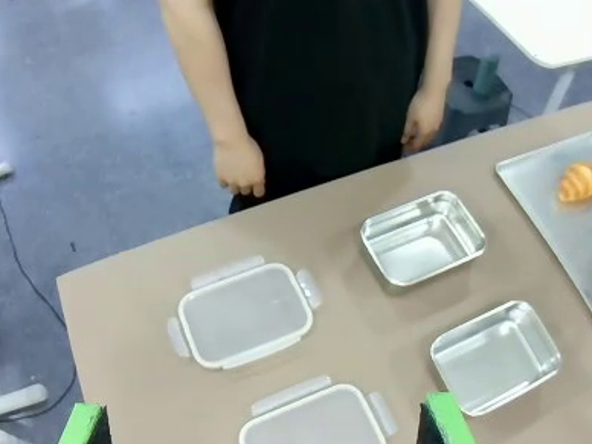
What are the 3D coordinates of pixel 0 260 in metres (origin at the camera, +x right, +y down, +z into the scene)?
(-1.106, 0.131, 1.872)

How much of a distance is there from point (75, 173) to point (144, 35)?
2.929 feet

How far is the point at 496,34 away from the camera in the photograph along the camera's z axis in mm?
2654

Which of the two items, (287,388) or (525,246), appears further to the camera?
(525,246)

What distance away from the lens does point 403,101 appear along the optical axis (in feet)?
3.181

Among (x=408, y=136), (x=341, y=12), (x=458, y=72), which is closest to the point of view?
(x=341, y=12)

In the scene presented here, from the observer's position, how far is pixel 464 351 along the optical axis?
799mm

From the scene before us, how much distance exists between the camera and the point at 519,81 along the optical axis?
8.028ft

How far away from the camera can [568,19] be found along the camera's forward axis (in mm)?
1314

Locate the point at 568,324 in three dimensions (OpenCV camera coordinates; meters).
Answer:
(0.452, 0.162, 0.830)

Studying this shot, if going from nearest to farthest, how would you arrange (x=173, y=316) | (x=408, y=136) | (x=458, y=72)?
(x=173, y=316) → (x=408, y=136) → (x=458, y=72)

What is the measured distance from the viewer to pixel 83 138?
7.216 ft

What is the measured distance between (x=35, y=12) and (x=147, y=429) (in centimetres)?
282.4

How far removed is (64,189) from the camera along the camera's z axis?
2.051 metres

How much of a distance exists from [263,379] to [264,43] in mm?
492

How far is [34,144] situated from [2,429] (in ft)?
4.011

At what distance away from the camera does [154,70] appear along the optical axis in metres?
2.429

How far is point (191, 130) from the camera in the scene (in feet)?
7.277

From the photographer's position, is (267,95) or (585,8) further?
(585,8)

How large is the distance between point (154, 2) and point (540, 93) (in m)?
2.018

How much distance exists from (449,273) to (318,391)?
290 mm

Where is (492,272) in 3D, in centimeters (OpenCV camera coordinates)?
(32.7, 8.0, 88.0)

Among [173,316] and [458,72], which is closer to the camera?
[173,316]
